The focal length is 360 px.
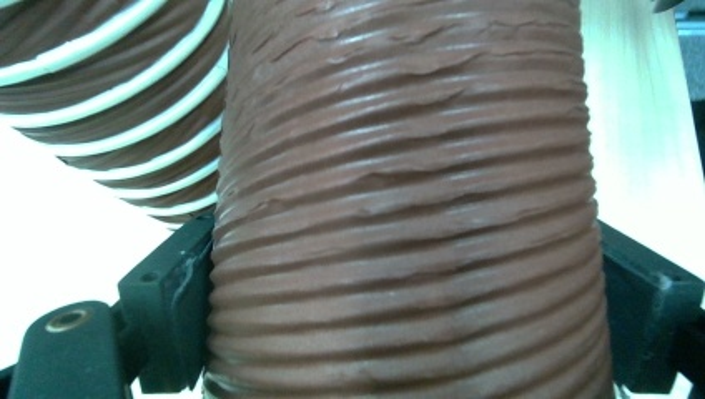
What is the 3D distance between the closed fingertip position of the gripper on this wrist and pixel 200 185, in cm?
7.4

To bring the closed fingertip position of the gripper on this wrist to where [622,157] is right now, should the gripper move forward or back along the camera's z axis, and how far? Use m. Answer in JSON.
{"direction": "forward", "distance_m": 0.073}

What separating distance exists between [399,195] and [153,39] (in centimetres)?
8.8

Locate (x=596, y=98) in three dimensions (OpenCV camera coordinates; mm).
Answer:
(140, -58, 205)

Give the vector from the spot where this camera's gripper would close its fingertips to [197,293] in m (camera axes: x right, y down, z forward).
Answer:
(-0.040, 0.011, -0.043)

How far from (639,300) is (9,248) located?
28.8cm

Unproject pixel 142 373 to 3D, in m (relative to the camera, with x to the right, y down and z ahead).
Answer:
(-0.040, 0.033, 0.068)

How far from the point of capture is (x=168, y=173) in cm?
12.8

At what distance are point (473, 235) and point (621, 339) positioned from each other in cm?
4.3

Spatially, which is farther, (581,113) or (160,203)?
(160,203)

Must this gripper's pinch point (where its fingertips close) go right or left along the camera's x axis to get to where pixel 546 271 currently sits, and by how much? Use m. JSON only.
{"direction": "right", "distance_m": 0.019}

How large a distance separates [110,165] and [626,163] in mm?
231

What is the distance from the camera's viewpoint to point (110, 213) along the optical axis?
207 mm

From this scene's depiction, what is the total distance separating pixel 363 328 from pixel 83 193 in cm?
23.6

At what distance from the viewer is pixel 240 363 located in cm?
6.1

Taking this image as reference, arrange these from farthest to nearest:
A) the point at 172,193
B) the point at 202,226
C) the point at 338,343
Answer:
the point at 172,193 → the point at 202,226 → the point at 338,343

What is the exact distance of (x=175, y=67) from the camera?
10.4 centimetres

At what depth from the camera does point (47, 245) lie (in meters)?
0.204

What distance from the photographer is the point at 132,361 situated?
0.208 feet

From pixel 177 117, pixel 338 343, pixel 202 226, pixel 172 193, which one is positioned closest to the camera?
pixel 338 343

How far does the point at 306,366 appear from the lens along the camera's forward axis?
0.053m

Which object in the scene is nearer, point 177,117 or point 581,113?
point 581,113

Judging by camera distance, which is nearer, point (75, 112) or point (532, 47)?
point (532, 47)

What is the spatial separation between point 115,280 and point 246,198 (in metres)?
0.167

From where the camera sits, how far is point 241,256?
0.064 meters

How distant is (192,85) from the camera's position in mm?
112

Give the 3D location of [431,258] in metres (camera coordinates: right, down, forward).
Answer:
(0.011, 0.008, 0.051)
